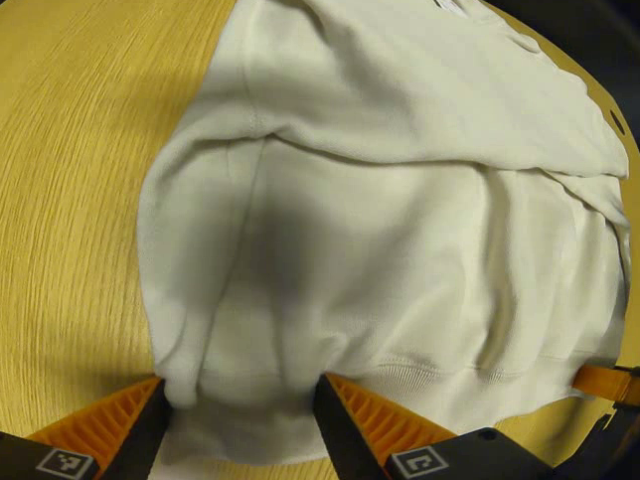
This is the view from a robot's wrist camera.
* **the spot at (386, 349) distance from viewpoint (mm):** 134
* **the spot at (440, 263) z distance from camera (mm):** 142
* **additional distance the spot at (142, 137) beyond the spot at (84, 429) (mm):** 83
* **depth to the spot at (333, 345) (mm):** 129
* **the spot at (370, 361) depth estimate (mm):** 132
